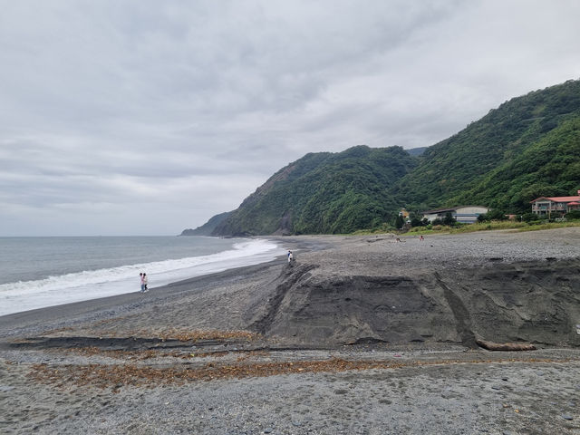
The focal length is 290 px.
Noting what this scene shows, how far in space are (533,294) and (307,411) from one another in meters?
9.26

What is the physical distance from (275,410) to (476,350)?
645 cm

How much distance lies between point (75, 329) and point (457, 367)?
1388cm

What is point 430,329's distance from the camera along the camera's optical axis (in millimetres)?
9156

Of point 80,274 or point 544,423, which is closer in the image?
point 544,423

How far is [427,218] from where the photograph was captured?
56.8 m

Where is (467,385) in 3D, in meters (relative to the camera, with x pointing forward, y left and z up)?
(5.71, -3.50, -3.32)

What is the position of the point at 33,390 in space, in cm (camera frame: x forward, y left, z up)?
(709, 628, -424)

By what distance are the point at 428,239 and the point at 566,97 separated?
272 ft

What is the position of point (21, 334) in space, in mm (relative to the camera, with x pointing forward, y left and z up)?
(11969, 11124, -4859)

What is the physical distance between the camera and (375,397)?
5.48 metres

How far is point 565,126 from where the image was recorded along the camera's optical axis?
56.2 m

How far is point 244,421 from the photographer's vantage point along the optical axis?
497cm

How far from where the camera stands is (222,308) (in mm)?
13164

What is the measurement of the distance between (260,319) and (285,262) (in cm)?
1845

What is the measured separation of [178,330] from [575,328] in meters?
13.2

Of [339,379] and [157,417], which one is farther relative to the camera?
[339,379]

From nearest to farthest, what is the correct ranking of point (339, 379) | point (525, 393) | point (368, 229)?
1. point (525, 393)
2. point (339, 379)
3. point (368, 229)

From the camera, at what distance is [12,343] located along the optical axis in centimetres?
1073

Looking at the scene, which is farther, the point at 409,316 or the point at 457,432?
the point at 409,316

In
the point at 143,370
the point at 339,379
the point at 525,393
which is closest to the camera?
the point at 525,393

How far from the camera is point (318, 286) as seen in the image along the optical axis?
10586 mm

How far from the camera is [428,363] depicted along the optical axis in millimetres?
7277
